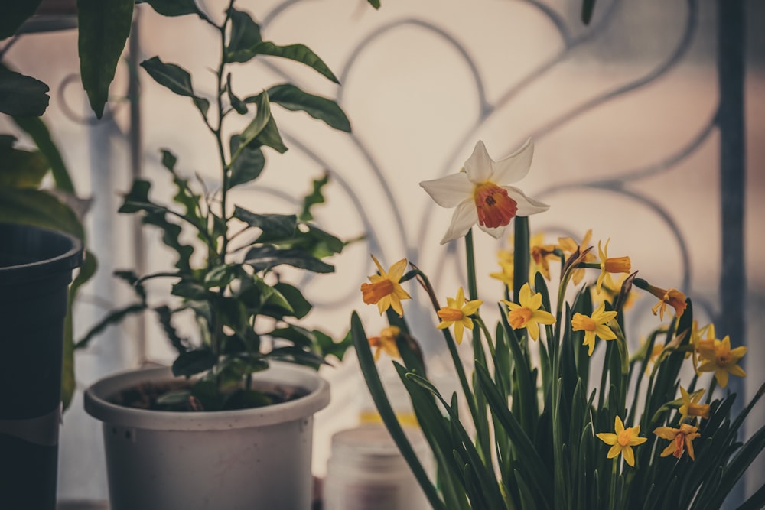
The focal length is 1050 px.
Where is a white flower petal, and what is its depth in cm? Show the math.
Location: (449, 189)
Edge pixels: (425, 190), (473, 187)
Size in pixels = sqrt((473 - 425)^2 + (190 - 187)^2) = 48 px
Actual size ≈ 3.2 cm
Distance from the camera = focal length * actual size / size in pixels = 1050 * 3.2 / 48 = 70.0 cm
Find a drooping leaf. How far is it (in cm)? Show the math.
Location: (307, 105)
Edge pixels: (247, 97), (349, 121)
Size in pixels = sqrt((349 - 247)^2 + (121 - 97)^2) = 105 px
Actual size ≈ 8.0 cm
Distance from the camera = focal length * actual size / size in pixels = 1050 * 8.0 / 105 = 80.0 cm
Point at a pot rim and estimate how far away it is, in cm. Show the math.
Location: (208, 417)
Edge pixels: (84, 405), (327, 396)
Size in pixels = sqrt((327 - 84)^2 + (405 - 396)^2) = 243 px
Actual size ≈ 18.3 cm
Distance from the camera = focal length * actual size / size in pixels = 1050 * 18.3 / 243 = 79.1 cm
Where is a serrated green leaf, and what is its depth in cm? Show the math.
Location: (284, 258)
Edge pixels: (245, 255), (333, 267)
Size in pixels = sqrt((333 - 245)^2 + (267 - 255)^2) = 89 px
Actual size ≈ 6.8 cm
Distance from the camera = focal length * actual size / size in pixels = 1050 * 6.8 / 89 = 80.2 cm
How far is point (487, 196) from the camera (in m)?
0.697
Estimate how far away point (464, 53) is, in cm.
104.3
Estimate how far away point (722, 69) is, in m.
1.000
